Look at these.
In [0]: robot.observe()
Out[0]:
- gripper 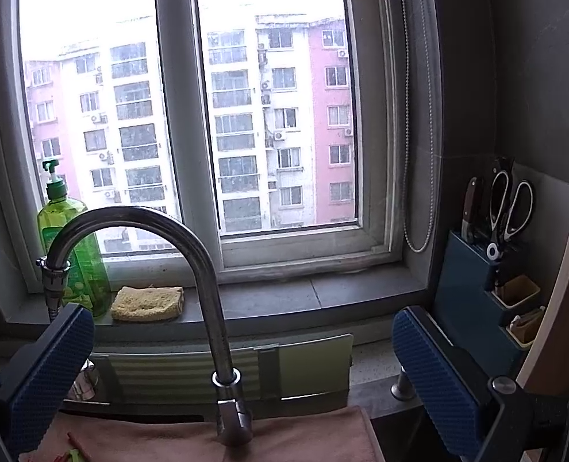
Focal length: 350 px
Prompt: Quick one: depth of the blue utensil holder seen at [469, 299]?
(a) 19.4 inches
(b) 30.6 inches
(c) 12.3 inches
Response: (a) 19.4 inches

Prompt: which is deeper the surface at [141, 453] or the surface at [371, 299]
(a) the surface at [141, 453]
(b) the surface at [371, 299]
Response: (b) the surface at [371, 299]

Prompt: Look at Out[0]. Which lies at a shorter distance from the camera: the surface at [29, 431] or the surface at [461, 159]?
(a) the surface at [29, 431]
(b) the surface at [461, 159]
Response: (a) the surface at [29, 431]

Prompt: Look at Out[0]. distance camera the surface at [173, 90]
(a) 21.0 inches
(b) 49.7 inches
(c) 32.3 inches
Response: (a) 21.0 inches

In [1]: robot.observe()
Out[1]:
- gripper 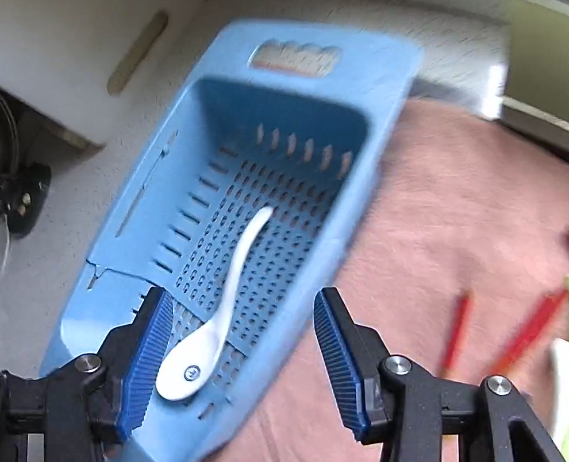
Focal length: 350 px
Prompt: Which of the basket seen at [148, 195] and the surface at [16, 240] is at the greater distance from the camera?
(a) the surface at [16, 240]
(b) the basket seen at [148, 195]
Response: (a) the surface at [16, 240]

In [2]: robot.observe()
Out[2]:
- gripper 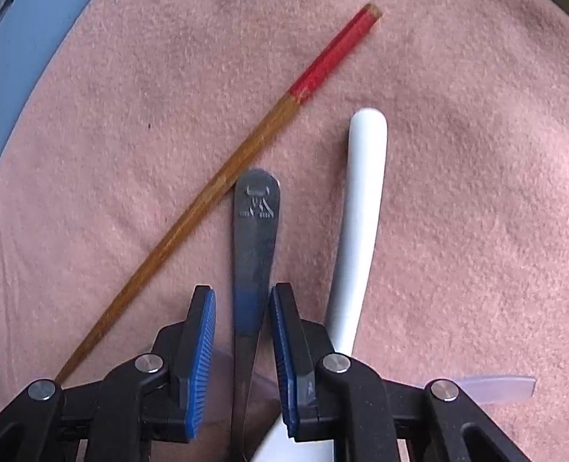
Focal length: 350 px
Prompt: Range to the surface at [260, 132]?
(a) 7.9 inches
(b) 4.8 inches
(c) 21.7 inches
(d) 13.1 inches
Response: (b) 4.8 inches

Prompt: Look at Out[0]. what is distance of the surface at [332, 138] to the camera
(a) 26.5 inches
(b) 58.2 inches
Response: (a) 26.5 inches

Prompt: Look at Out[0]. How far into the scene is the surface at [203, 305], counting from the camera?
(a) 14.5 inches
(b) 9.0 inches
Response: (a) 14.5 inches

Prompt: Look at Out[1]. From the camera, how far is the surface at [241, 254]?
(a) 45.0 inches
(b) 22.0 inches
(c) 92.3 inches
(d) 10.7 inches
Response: (d) 10.7 inches

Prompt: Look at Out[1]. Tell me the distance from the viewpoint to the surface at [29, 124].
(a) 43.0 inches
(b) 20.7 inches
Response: (b) 20.7 inches

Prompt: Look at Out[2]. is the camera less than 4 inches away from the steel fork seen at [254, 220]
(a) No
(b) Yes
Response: (a) No

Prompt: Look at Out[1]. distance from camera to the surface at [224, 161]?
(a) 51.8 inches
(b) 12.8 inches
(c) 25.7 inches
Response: (b) 12.8 inches

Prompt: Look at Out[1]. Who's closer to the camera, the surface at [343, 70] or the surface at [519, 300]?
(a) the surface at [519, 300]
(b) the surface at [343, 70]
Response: (a) the surface at [519, 300]

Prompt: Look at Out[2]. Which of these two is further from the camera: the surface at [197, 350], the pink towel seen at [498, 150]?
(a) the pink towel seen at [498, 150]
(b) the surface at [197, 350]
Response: (a) the pink towel seen at [498, 150]

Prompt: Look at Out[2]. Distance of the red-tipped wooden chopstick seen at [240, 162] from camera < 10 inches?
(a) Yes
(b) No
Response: (a) Yes

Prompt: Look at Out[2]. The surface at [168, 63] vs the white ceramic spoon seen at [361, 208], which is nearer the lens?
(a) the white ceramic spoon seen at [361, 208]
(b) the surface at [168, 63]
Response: (a) the white ceramic spoon seen at [361, 208]

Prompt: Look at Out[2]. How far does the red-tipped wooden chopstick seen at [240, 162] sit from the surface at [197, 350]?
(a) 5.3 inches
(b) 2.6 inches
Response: (b) 2.6 inches

